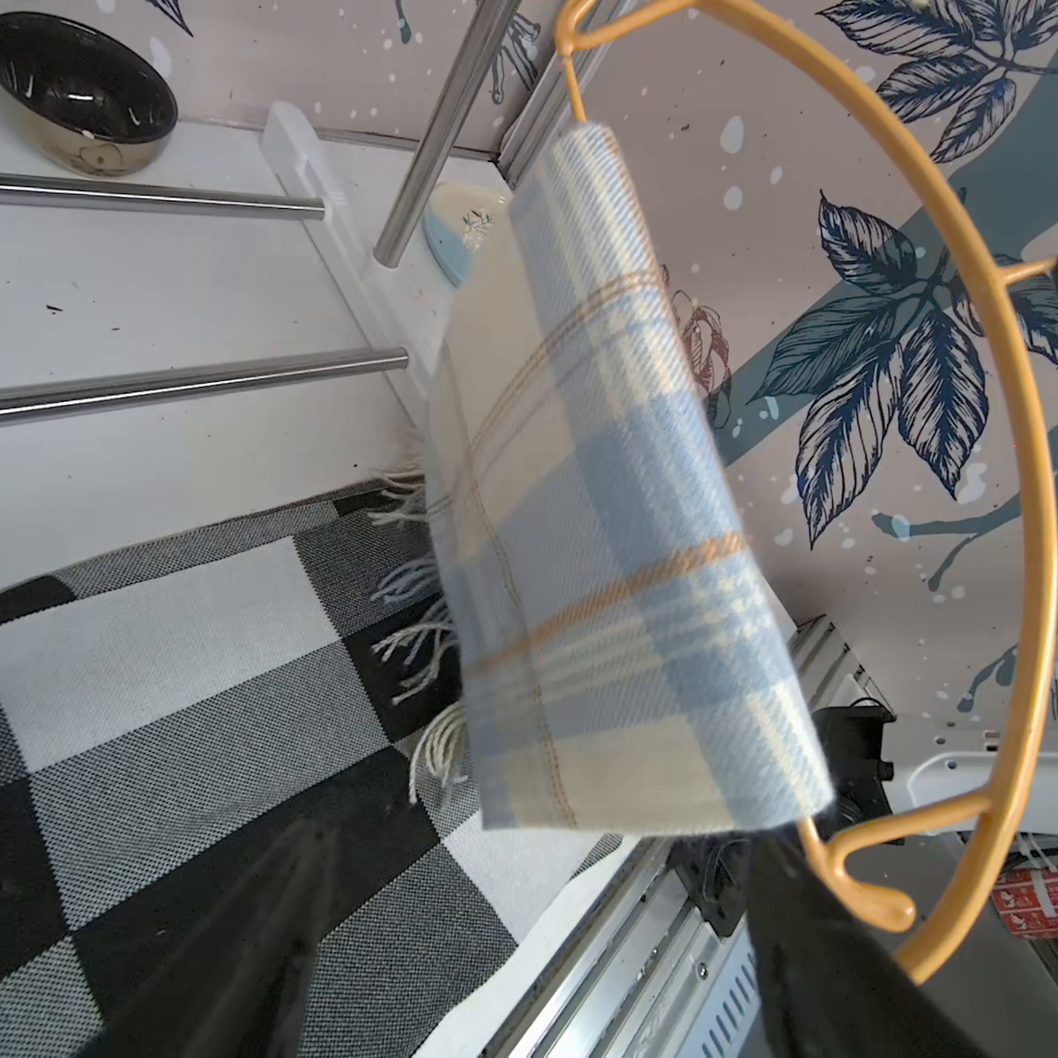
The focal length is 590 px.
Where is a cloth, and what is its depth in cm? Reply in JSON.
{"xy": [630, 685], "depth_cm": 22.5}
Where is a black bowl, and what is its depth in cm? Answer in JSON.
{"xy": [89, 100], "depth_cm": 44.8}
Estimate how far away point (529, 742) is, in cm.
28.2
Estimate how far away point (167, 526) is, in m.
0.375
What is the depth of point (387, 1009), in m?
0.321
